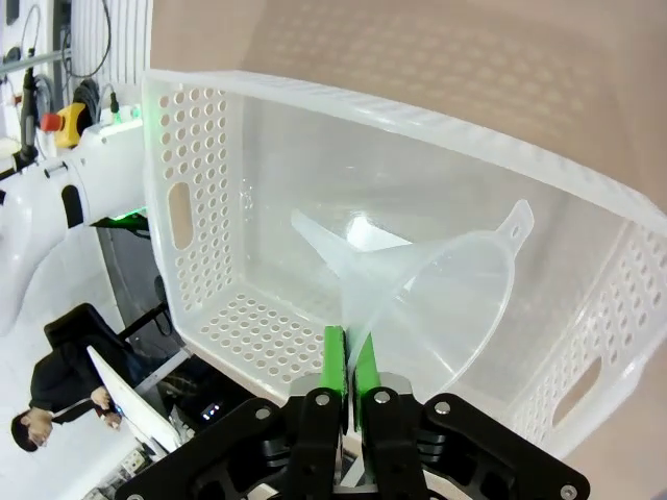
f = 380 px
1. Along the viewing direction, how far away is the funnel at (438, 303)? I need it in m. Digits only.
0.187
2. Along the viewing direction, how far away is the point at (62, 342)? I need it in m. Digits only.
1.709
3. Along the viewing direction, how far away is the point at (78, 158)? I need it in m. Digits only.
0.409
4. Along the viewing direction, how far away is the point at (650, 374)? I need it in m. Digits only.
0.182
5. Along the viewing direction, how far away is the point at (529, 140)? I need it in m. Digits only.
0.169
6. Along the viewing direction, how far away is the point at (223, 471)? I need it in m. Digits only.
0.081
